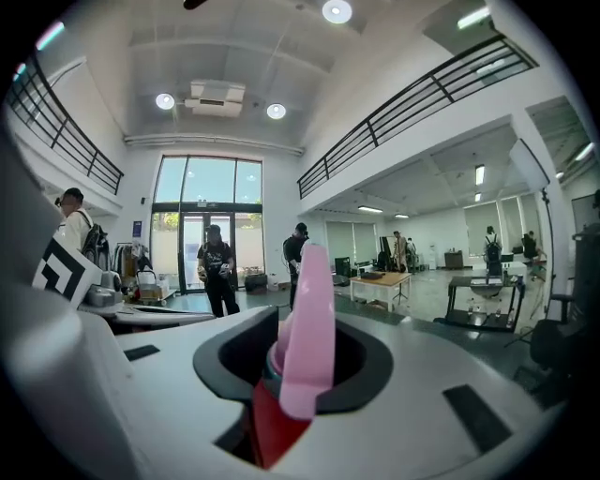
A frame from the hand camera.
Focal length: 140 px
Of the two, point x=355, y=258 and point x=361, y=298, which one is farther back? Answer: Point x=355, y=258
